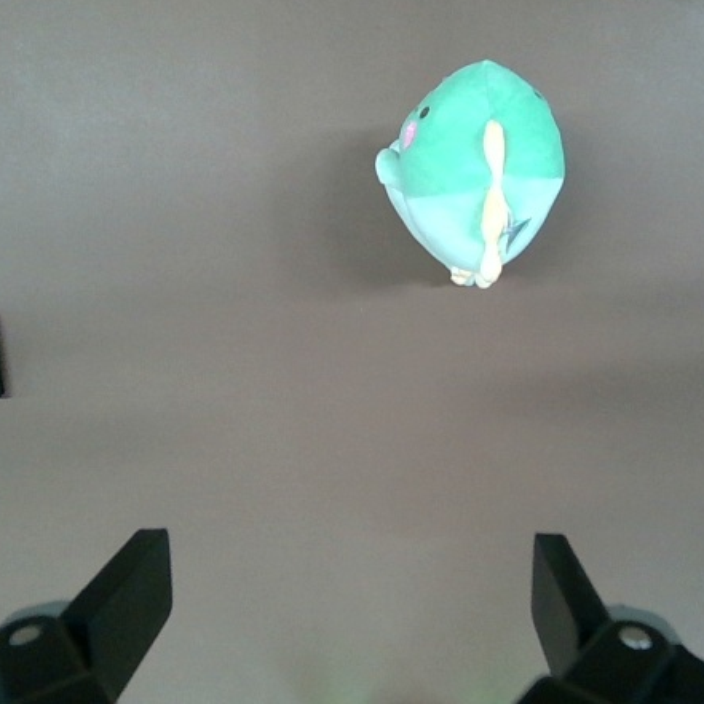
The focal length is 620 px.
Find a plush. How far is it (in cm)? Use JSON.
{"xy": [470, 173], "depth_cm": 35.5}
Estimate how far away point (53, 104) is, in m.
0.51
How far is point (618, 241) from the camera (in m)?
0.55
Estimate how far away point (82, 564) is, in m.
0.62
